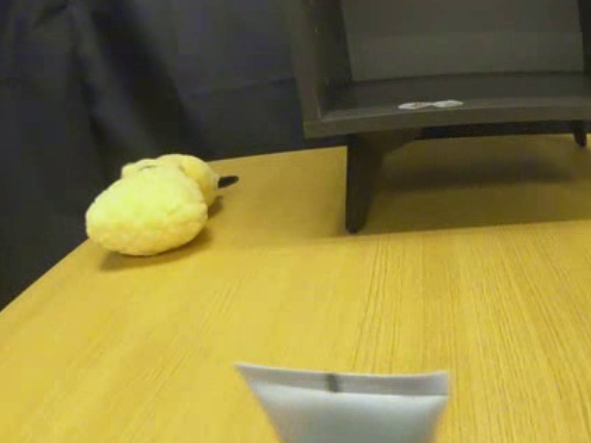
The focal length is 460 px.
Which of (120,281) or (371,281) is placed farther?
(120,281)

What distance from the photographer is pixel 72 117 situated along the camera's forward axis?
0.918 m

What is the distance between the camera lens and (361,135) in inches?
16.06

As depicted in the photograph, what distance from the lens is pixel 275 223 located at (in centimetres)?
49.9

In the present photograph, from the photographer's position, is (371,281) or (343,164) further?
(343,164)

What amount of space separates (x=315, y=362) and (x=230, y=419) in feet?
0.223

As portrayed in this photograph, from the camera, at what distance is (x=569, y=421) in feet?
0.589

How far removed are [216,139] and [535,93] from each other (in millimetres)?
682

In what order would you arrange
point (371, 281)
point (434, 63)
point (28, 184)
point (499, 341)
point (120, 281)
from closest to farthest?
1. point (499, 341)
2. point (371, 281)
3. point (120, 281)
4. point (434, 63)
5. point (28, 184)

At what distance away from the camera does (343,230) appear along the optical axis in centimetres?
44.9

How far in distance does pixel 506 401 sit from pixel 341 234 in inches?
10.23

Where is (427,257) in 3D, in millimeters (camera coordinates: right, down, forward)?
(108, 33, 368)

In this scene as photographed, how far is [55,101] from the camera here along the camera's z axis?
0.882 m

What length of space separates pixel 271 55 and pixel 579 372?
2.726ft

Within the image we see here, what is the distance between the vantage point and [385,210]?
47.3cm

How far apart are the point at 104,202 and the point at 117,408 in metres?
0.276

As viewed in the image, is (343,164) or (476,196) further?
(343,164)

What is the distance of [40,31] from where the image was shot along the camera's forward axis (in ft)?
2.722

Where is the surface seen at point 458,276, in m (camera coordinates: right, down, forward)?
(0.123, 0.048, 0.332)

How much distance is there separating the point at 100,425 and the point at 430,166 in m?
0.499

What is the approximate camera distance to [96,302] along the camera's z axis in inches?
16.38

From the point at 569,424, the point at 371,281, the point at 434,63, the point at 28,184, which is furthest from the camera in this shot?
the point at 28,184

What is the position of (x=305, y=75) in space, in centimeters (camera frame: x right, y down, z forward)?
(0.5, -14.1, 36.9)
